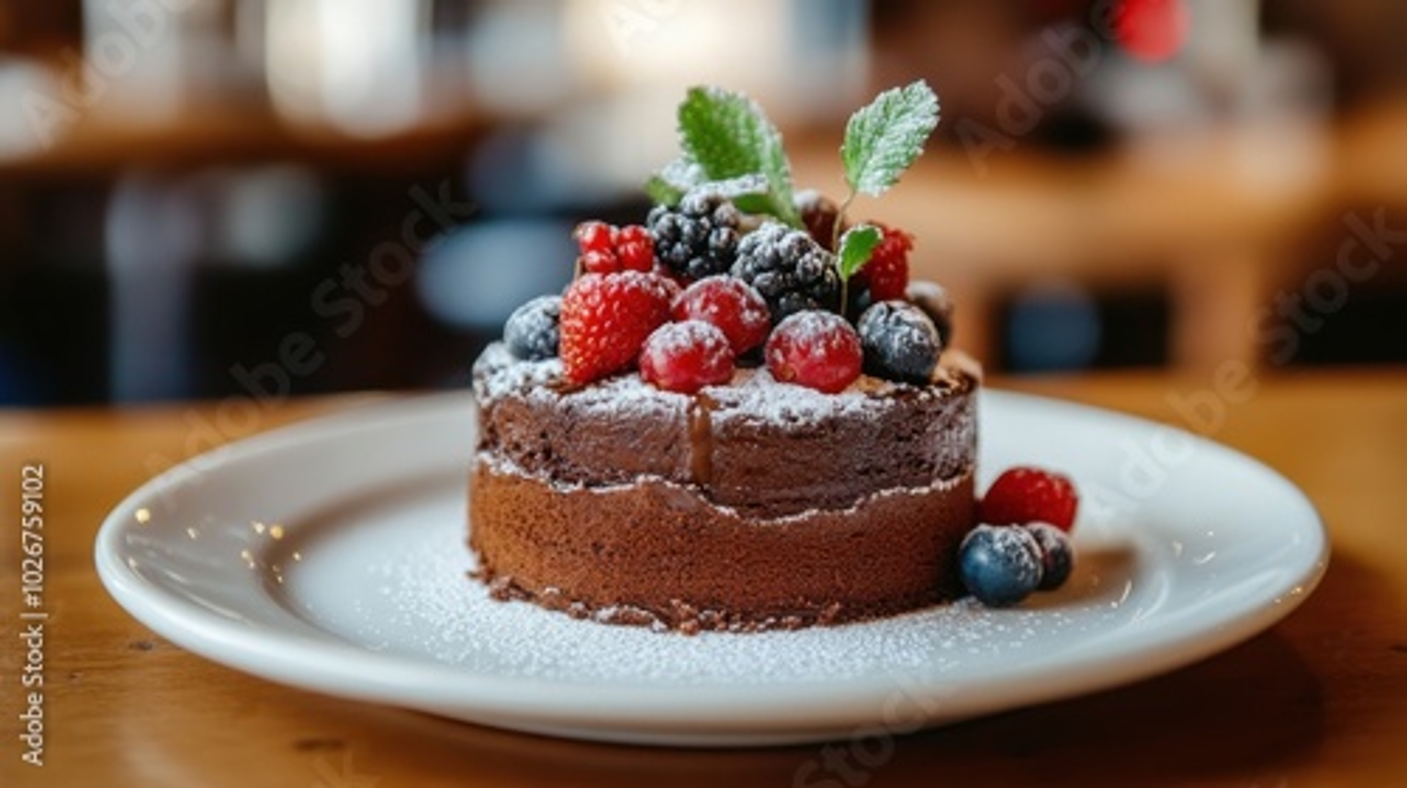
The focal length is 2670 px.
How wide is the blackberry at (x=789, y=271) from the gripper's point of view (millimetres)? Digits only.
20

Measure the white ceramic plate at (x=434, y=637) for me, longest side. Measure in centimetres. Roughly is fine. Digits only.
21

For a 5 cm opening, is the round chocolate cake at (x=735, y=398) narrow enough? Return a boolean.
False

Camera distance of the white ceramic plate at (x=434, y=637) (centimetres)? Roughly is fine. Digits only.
46

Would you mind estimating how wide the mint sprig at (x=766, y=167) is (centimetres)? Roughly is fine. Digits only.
5

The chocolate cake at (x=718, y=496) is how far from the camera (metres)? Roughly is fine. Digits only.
0.47

